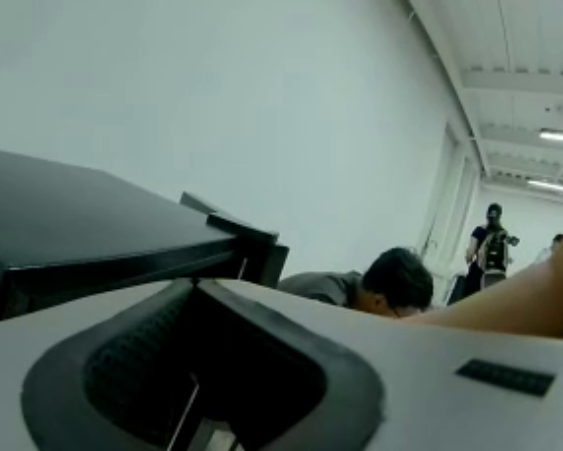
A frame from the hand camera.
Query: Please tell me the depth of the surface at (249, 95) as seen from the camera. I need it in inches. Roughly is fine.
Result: The camera is 42 inches from the surface at (249, 95).
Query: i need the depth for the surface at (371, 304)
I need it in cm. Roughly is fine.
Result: I'd estimate 97 centimeters.
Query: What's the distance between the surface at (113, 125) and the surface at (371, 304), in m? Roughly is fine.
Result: Roughly 0.95 meters in a straight line.
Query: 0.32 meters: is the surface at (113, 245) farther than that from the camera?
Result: No.
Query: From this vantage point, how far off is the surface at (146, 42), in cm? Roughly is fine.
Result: 70 centimeters from the camera.
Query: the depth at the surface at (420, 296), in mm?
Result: I'd say 911 millimeters.
